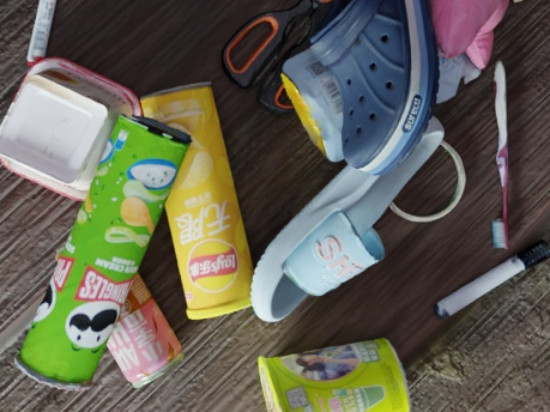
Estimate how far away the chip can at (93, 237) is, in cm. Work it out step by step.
Edge pixels: (154, 120), (47, 384)
Actual span across the view ≈ 25.0 cm
Apparent span = √((154 - 47)² + (384 - 120)²) = 285 px
Focal length ≈ 1100 px
Distance = focal length · actual span / apparent span = 1100 · 25.0 / 285 = 96.5 cm
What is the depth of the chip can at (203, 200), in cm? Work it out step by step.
Edge pixels: (176, 88), (225, 315)
Actual span across the view ≈ 21.9 cm
Apparent span = √((225 - 176)² + (315 - 88)²) = 232 px
Distance = focal length · actual span / apparent span = 1100 · 21.9 / 232 = 103.8 cm
